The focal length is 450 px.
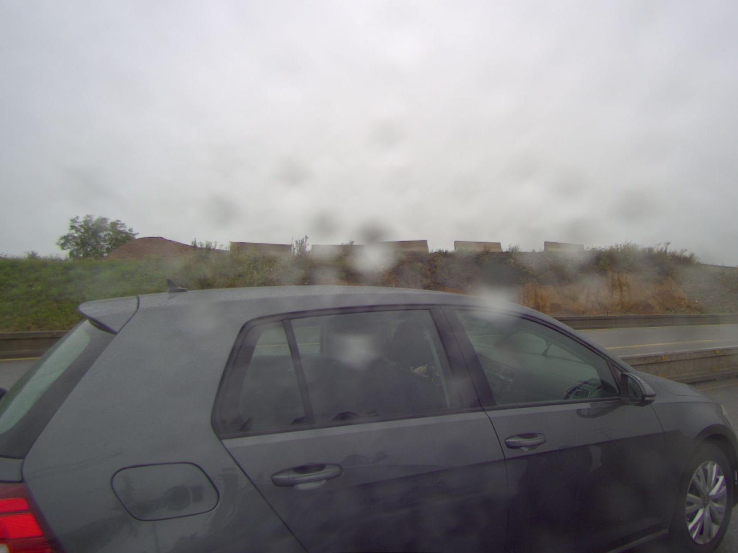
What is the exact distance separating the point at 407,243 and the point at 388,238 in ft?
4.41

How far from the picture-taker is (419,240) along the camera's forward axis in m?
30.0

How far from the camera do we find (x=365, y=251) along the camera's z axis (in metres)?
27.3

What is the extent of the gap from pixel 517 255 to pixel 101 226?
54.1 metres

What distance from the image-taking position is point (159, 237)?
33.1 meters

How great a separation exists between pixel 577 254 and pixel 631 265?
433cm

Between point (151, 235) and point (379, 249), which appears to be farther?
point (151, 235)

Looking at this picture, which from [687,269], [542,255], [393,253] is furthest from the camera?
[687,269]

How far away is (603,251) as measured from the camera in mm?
30256

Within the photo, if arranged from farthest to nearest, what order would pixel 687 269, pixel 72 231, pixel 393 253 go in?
1. pixel 72 231
2. pixel 687 269
3. pixel 393 253

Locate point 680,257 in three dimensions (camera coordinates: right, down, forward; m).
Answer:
(23.16, -1.33, 32.56)

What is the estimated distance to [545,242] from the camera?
3226 cm

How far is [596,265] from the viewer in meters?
29.5

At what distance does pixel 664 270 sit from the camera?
30255 millimetres

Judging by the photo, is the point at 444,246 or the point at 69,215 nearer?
the point at 444,246

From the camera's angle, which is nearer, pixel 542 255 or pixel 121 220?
pixel 542 255

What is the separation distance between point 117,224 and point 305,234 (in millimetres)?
47369

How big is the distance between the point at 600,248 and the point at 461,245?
33.4 feet

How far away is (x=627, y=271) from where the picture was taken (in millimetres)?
29873

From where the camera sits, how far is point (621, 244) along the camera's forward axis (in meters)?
31.5

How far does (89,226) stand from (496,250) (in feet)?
175

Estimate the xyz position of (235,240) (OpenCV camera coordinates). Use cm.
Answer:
(-753, -194, 2626)

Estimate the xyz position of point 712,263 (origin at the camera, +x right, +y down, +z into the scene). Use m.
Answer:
(28.75, -1.02, 36.55)
